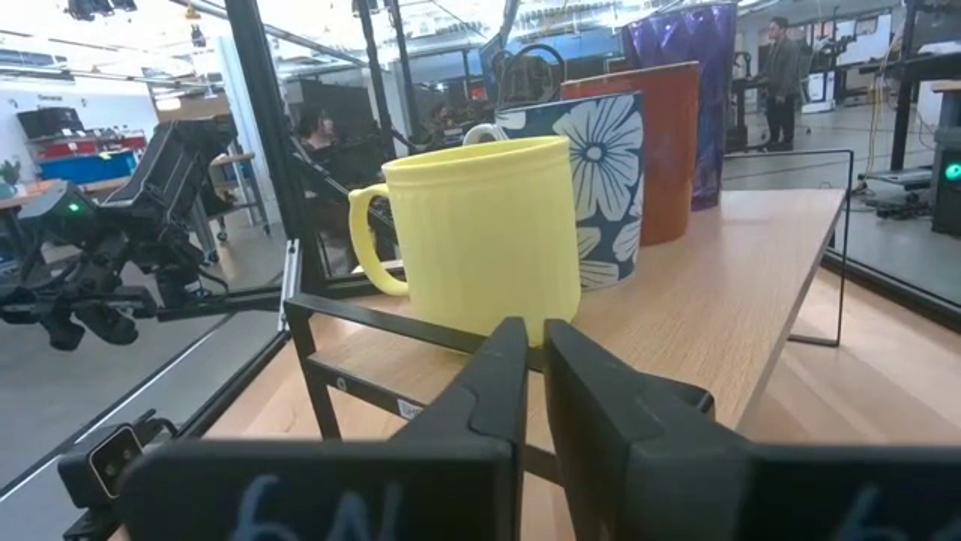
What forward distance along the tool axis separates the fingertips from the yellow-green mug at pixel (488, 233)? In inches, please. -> Roughly 3.8 in.
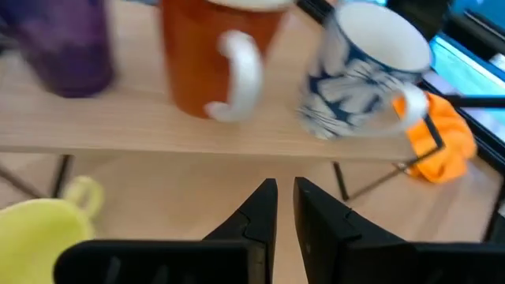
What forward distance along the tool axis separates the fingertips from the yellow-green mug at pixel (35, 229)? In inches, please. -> Roughly 3.5 in.
